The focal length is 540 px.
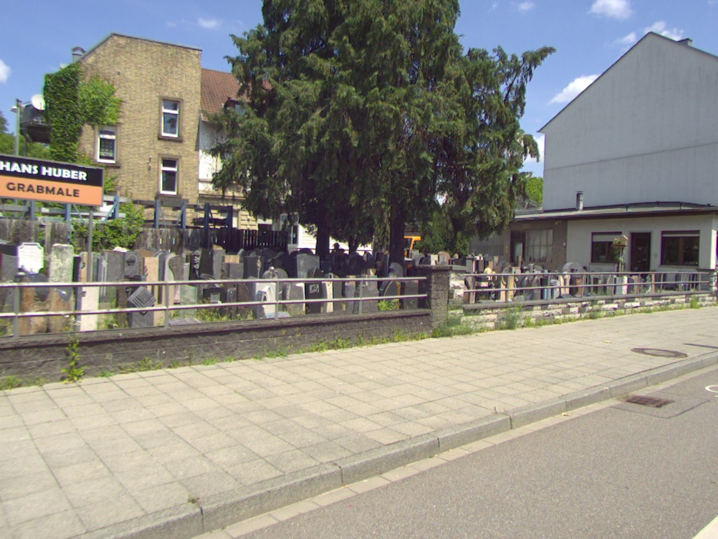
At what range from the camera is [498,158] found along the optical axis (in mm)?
13161

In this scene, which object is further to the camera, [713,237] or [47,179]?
[713,237]

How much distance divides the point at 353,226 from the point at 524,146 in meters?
5.03

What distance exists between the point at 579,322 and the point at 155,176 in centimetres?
2426

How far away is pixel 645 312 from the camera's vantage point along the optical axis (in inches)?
536

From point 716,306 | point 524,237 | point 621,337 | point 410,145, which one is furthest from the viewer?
point 524,237

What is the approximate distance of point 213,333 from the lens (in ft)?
20.7

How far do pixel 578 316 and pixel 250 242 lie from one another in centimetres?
1337

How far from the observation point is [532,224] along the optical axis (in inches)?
1236

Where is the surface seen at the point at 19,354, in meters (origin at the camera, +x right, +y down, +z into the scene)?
(-3.19, 0.76, 4.98)

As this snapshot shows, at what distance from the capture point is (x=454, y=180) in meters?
15.0

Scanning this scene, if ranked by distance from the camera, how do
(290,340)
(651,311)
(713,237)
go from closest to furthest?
(290,340)
(651,311)
(713,237)

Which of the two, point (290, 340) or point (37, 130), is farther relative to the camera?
point (37, 130)

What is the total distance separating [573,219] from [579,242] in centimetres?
127

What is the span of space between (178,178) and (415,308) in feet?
79.0

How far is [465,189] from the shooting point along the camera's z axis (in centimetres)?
1604

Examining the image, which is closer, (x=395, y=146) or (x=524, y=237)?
(x=395, y=146)

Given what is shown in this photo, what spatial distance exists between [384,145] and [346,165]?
112 centimetres

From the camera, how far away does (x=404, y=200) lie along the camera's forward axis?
1426 centimetres

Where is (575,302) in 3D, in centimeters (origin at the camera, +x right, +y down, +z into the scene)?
(469, 67, 1182)

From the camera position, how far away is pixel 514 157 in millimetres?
14505

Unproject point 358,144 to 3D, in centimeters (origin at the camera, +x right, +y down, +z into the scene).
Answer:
(-2, -289, 1288)

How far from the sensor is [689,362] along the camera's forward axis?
7795mm
